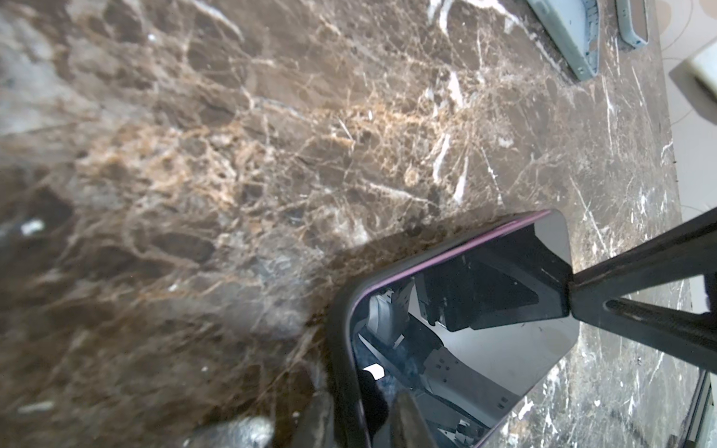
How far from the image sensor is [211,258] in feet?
0.273

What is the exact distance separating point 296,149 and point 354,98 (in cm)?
3.1

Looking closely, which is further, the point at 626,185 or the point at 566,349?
the point at 626,185

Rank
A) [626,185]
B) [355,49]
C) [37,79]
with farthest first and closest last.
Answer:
[626,185] → [355,49] → [37,79]

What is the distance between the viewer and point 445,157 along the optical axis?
0.145 m

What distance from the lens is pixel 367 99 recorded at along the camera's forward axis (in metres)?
0.120

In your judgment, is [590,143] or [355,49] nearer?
[355,49]

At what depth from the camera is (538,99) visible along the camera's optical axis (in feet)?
0.679

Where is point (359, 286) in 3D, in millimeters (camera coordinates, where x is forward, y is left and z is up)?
(97, 0, -18)

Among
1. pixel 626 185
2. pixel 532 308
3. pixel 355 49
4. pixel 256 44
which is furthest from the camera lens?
pixel 626 185

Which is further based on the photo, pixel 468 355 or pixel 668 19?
pixel 668 19

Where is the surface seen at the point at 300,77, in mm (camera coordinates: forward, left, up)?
(103, 19, 43)

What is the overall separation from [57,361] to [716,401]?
0.807m

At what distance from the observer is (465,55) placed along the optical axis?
160 millimetres

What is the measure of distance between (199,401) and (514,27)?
9.14 inches

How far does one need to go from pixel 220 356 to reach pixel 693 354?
0.637ft

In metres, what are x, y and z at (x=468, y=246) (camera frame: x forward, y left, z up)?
(0.125, -0.043, -0.008)

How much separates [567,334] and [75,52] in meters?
0.222

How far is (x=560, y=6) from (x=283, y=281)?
27.4 cm

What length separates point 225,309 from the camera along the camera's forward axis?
84 mm

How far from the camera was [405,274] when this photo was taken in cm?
10.6

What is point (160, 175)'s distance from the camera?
0.256ft

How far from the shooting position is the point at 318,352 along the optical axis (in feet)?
0.326
